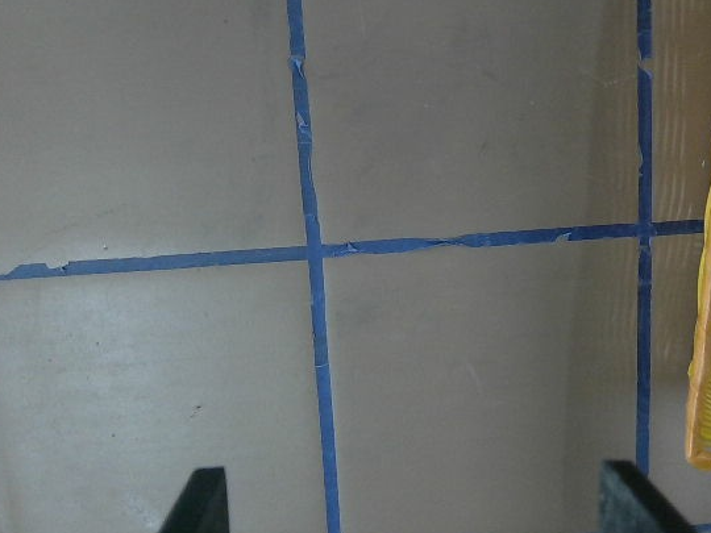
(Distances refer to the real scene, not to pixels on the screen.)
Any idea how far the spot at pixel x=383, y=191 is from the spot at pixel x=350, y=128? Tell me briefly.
Roughly 49 millimeters.
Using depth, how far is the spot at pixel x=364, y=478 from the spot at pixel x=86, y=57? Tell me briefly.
Just about 359 millimeters.
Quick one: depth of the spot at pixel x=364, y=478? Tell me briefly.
Around 463 millimeters.
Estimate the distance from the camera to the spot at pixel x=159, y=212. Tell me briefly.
Estimated at 429 millimeters.
